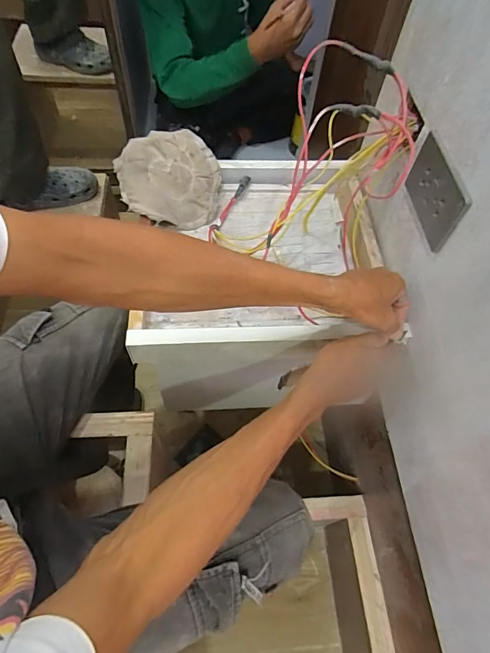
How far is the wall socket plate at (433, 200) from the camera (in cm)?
45.4
